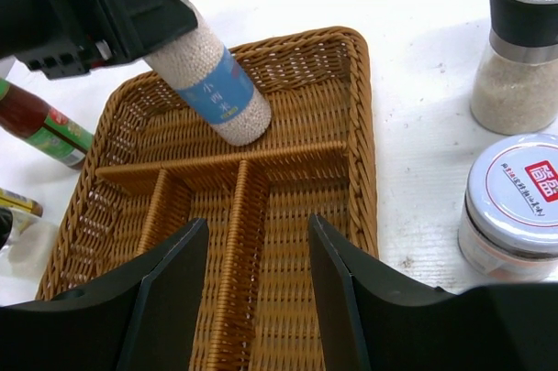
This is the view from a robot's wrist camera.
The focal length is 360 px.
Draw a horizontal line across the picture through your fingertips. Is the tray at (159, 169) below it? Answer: no
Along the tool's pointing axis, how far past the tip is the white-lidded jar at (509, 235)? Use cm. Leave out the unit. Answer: 0.8
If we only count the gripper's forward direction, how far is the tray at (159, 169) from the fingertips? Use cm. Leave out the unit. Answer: 13.9
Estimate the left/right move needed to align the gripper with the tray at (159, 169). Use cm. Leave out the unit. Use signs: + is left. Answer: +9.6
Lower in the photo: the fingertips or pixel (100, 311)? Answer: pixel (100, 311)
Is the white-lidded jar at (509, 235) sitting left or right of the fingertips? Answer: right
